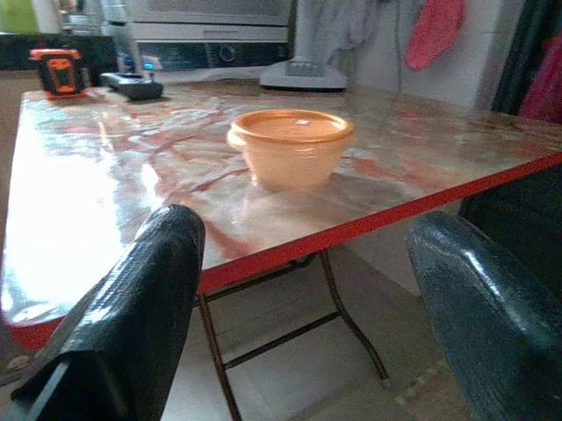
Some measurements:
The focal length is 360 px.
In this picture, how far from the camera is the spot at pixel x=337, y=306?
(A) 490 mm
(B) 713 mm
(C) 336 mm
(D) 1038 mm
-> (D)
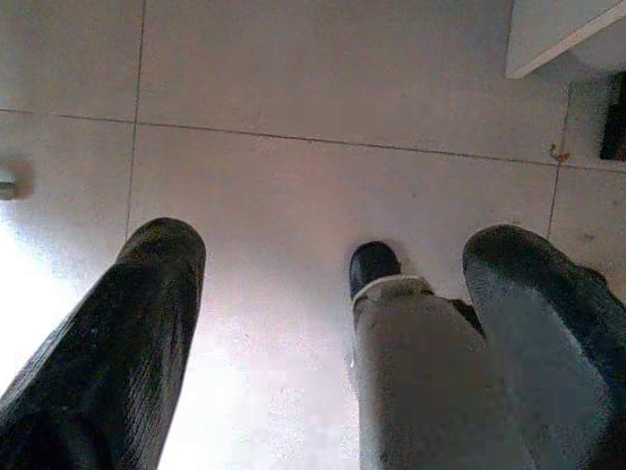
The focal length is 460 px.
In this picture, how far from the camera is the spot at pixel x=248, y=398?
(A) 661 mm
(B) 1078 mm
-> (A)
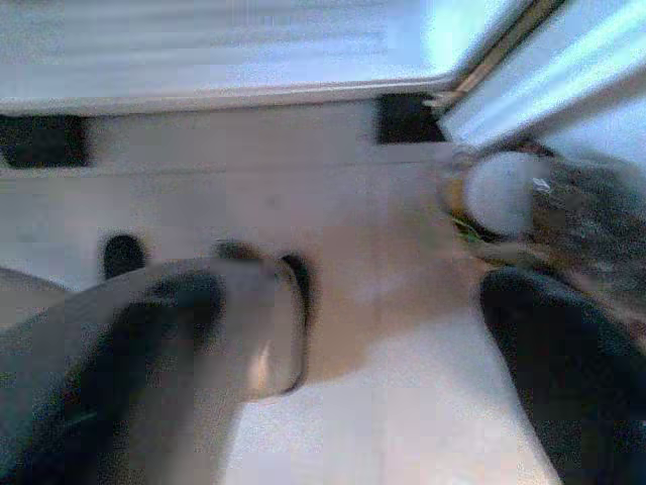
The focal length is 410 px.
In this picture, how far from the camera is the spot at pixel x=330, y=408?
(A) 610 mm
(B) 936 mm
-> (A)
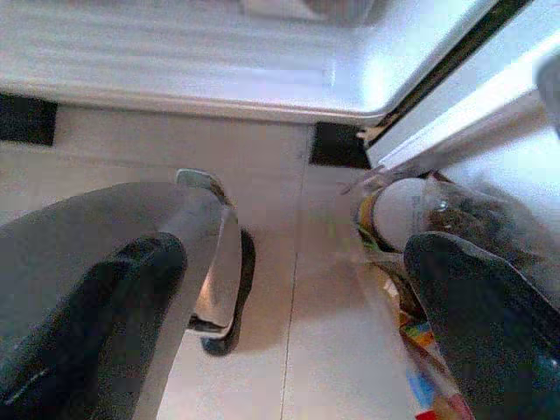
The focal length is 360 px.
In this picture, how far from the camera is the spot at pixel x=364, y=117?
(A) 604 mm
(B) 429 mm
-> (B)
